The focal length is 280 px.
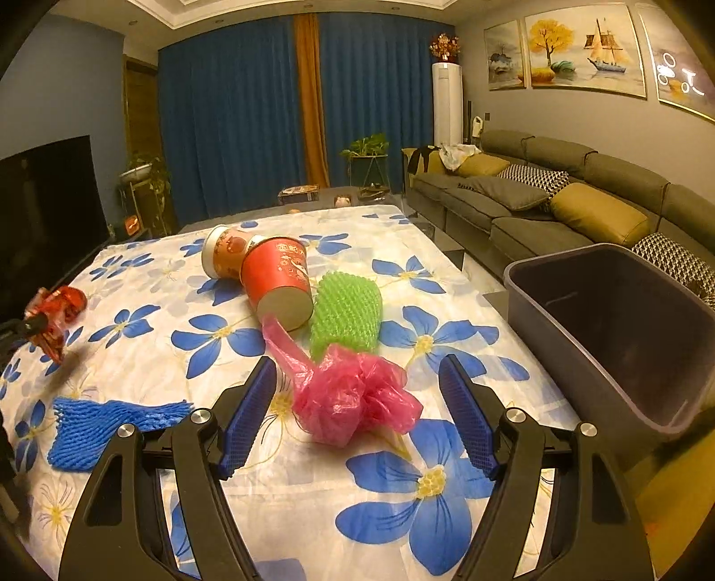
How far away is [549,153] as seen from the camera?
1.507 m

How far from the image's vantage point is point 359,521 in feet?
0.365

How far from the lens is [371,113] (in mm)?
2771

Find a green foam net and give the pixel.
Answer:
[349,313]

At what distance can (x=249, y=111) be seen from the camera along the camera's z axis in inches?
98.18

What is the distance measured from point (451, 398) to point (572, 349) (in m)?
0.123

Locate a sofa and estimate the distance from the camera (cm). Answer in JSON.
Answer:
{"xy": [532, 234], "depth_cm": 113.6}

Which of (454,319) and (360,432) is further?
(454,319)

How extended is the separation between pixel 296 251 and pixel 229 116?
325.9cm

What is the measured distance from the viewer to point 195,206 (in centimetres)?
291.0

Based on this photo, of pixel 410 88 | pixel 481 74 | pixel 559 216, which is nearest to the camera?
pixel 559 216

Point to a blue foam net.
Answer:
(107,425)

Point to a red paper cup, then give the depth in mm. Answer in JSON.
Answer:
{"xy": [279, 282], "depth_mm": 226}

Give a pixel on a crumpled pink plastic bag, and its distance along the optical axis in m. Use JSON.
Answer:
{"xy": [353, 402], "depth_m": 0.137}

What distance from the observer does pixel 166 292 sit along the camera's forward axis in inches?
12.67

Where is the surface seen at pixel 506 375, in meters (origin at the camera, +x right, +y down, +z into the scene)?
(0.120, 0.066, 0.189)

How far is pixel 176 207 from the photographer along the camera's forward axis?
9.322ft

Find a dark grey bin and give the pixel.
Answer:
(626, 331)

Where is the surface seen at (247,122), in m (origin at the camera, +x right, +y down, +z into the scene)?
(-1.234, -1.939, 2.560)

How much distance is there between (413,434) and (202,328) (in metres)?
0.225

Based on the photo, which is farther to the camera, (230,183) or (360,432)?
(230,183)

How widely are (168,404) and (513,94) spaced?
3.123 metres

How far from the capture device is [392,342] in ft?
0.759
